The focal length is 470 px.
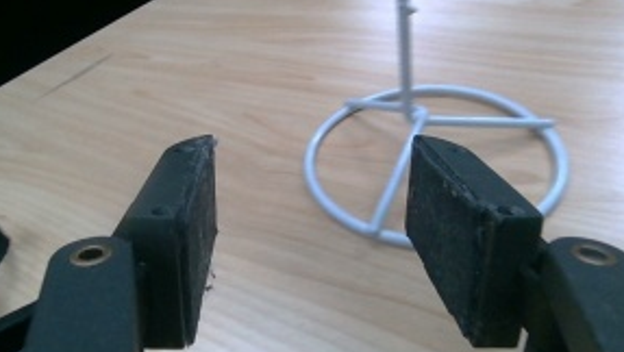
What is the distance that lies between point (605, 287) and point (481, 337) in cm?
2.3

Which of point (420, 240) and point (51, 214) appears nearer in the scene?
point (420, 240)

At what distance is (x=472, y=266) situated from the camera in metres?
0.078

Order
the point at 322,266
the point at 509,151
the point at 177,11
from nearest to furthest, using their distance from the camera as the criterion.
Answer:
the point at 322,266, the point at 509,151, the point at 177,11

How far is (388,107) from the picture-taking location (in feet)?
0.998

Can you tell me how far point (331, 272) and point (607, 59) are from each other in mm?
242

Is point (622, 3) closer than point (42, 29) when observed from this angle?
Yes

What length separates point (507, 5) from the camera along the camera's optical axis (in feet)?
1.319

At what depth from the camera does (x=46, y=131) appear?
0.355m

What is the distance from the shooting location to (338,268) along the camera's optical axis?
0.721ft

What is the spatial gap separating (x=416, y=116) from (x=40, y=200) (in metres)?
0.235

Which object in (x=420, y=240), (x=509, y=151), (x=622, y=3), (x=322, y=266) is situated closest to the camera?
(x=420, y=240)

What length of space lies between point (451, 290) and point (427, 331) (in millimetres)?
115

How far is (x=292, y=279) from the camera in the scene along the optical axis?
0.718ft

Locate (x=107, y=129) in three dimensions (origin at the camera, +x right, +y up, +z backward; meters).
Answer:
(-0.155, 0.035, -0.345)

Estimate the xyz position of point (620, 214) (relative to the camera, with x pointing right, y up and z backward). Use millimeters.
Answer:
(138, -17, -224)

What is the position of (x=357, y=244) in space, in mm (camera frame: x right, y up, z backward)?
(21, -32, -229)

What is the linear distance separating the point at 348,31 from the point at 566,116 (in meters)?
0.195

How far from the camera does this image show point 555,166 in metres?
0.248

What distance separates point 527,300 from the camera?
2.96 inches

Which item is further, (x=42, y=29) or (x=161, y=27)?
(x=42, y=29)

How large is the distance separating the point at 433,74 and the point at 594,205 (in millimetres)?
143

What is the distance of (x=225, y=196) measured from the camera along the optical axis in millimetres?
268
